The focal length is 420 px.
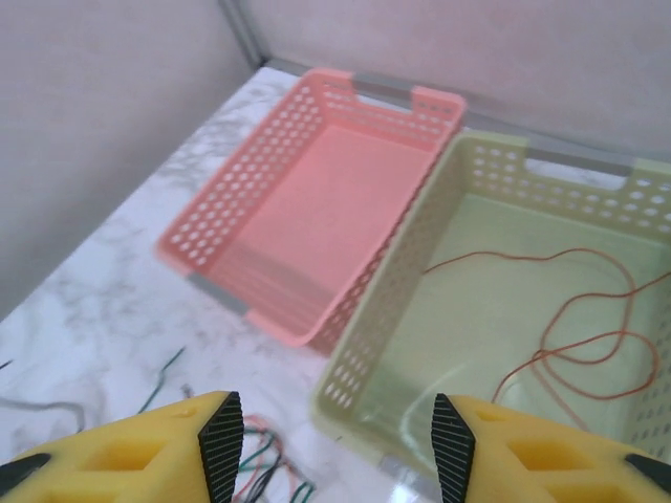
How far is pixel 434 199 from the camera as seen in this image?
379 mm

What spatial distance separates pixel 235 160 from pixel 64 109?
0.930 feet

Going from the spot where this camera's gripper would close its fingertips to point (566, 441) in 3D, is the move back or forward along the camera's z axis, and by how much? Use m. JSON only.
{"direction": "back", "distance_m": 0.025}

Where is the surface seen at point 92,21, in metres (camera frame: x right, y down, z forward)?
(-0.316, -0.304, 0.533)

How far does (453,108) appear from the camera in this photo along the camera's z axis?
413 millimetres

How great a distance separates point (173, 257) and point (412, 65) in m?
0.374

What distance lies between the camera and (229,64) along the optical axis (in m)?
0.712

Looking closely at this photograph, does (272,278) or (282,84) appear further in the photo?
(282,84)

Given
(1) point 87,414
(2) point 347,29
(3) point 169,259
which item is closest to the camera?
(3) point 169,259

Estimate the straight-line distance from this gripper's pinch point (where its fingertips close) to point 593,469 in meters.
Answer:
0.050

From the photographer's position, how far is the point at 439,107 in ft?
1.391

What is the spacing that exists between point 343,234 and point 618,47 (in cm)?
30.2

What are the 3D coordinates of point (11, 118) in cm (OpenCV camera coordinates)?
(-40.5, -17.0, 51.2)

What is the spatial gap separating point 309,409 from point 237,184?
0.282m

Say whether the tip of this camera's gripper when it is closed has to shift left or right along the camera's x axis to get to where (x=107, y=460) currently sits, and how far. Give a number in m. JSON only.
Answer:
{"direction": "left", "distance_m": 0.038}

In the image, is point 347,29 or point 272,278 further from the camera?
point 347,29

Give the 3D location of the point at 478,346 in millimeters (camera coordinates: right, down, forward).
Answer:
(125, 80, 362)

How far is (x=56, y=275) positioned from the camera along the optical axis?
0.566 m

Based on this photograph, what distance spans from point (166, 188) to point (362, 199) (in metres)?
0.300

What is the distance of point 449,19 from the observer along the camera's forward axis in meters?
0.436

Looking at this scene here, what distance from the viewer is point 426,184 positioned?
36.7 centimetres

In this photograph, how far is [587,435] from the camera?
2.76 inches

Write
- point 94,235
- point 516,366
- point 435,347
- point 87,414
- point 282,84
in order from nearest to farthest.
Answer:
point 516,366 → point 435,347 → point 87,414 → point 94,235 → point 282,84

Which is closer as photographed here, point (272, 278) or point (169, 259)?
point (169, 259)

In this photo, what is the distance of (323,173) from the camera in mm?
518

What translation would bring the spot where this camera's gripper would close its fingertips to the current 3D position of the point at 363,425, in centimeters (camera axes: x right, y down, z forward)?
(2.3, 11.2, 26.2)

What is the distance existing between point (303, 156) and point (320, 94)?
80 millimetres
